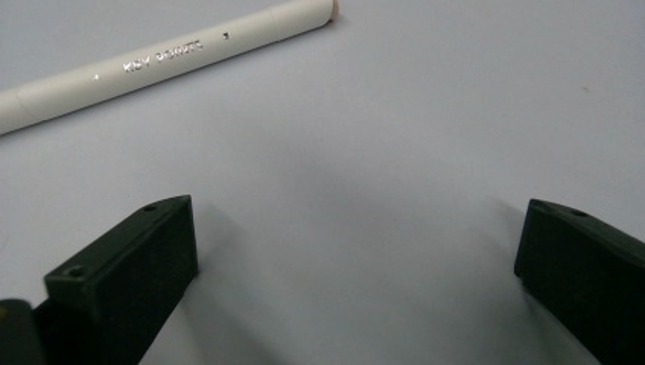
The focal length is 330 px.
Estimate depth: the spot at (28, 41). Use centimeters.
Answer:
Close to 13.6 cm.
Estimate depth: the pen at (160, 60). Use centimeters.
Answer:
Close to 11.8 cm.
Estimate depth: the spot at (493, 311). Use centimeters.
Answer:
Close to 9.0 cm.
